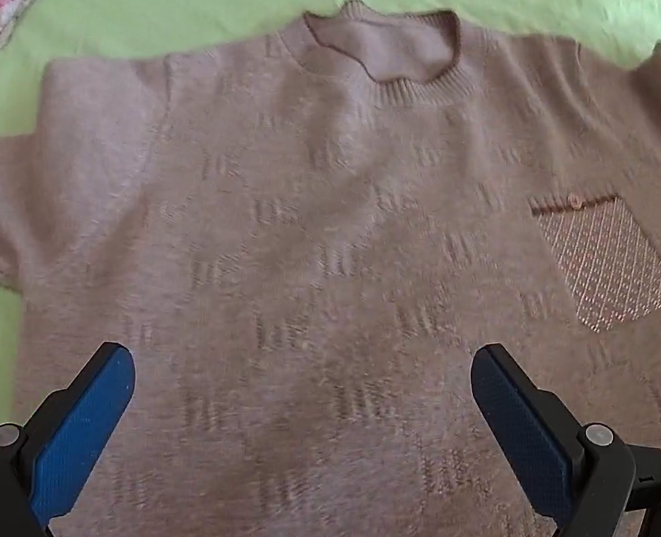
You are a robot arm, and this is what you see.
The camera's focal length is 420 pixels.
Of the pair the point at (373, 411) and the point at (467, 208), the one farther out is the point at (467, 208).
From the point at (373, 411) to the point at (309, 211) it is 4.5 in.
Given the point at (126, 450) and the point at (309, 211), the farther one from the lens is the point at (309, 211).
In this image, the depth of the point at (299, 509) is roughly 5.9 in.
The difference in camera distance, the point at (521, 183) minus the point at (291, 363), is 2.2 in.
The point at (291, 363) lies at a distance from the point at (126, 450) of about 3.4 in.
